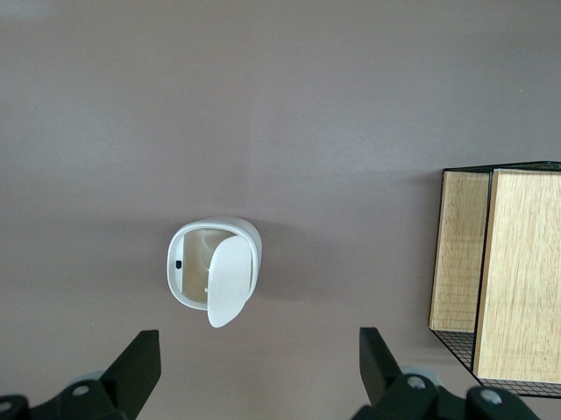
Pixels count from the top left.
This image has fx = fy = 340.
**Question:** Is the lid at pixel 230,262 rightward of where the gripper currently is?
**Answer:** No.

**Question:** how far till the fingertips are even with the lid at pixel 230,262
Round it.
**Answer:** ~32 cm.

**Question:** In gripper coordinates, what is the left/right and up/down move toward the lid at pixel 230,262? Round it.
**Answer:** Left by 7 cm, then down by 6 cm.

